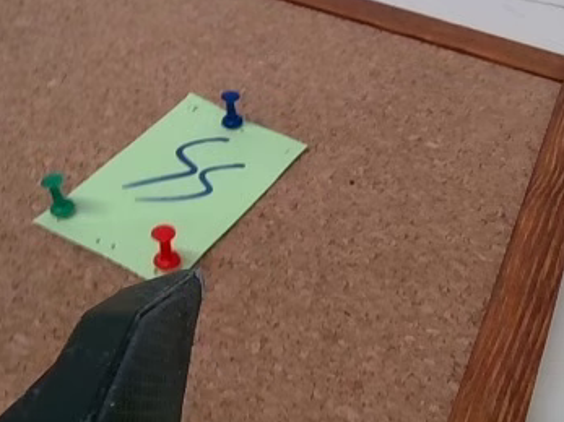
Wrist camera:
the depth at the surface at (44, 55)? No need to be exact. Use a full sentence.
The surface at (44, 55) sits 26 centimetres from the camera.

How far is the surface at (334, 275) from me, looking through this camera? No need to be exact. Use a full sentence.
The camera depth at the surface at (334, 275) is 19 centimetres.

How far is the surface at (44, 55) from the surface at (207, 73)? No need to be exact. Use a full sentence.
The distance of the surface at (44, 55) from the surface at (207, 73) is about 7 centimetres.

